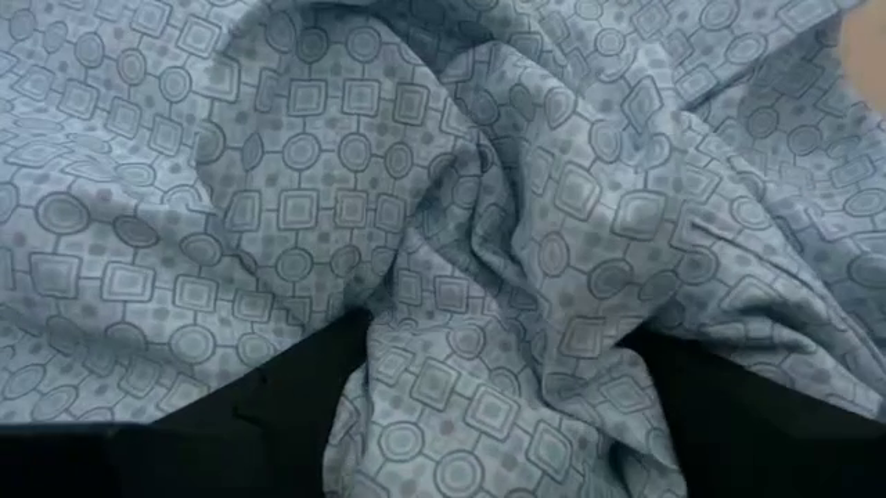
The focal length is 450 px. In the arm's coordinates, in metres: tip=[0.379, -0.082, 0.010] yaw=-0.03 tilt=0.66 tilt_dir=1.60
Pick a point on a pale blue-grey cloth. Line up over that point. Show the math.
Pale blue-grey cloth: pixel (540, 173)
Going straight down, the gripper lands at: (488, 330)
Error right in the image ≈ 0.009 m
Error up in the image ≈ 0.024 m
Image right, in the arm's axes = (cos(yaw), sin(yaw)) = (cos(-0.03), sin(-0.03)) = (1.000, -0.030)
Image up, in the arm's axes = (-sin(yaw), cos(yaw)) = (0.030, 1.000)
Move = error right × image right + error up × image up = 0.009 × (1.000, -0.030) + 0.024 × (0.030, 1.000) = (0.010, 0.024) m
Target = tip + move = (0.379, -0.082) + (0.010, 0.024) = (0.389, -0.058) m
Length of the move = √(0.010² + 0.024²) = 0.026 m
Lined up before the move (within 0.02 m)? 0.026 ≥ 0.02, so no
